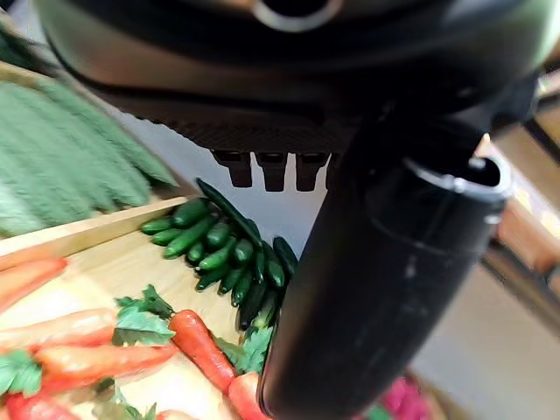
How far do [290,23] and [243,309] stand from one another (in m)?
0.49

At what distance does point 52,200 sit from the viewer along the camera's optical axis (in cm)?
35.6

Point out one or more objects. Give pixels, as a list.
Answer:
- cucumbers [227,248]

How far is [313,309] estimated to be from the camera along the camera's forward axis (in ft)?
0.21

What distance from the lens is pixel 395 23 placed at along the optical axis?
3.7 cm

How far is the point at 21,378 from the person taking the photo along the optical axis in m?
0.19

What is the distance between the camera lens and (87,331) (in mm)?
253

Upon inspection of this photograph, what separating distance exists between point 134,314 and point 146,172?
377 millimetres

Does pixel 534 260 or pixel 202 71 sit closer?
pixel 202 71

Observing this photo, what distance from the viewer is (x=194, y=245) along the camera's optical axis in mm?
518

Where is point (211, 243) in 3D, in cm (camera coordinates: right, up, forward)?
(-16.1, -4.6, 52.8)

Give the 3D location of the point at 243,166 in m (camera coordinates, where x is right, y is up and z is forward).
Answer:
(-0.027, 0.030, 0.145)

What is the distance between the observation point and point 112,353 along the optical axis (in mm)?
253

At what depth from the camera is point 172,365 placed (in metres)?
0.30

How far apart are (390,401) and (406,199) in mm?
571

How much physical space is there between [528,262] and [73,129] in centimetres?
87.3

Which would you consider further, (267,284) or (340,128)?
(267,284)

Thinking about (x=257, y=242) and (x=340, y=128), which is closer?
(x=340, y=128)
